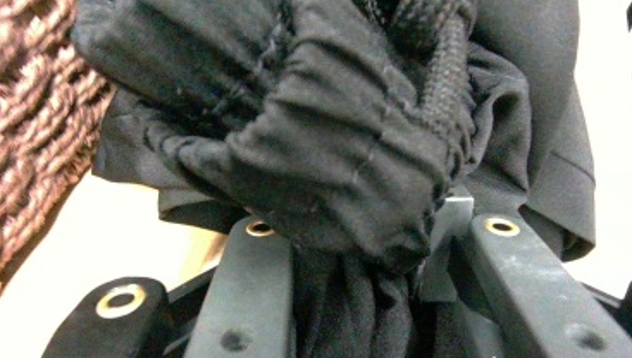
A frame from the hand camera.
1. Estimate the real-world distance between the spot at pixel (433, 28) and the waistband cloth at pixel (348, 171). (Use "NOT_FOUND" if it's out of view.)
0.032 m
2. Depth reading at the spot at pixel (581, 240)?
0.114 m
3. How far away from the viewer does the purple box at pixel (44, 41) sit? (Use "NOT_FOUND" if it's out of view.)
NOT_FOUND
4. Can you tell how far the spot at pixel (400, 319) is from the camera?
0.079 m
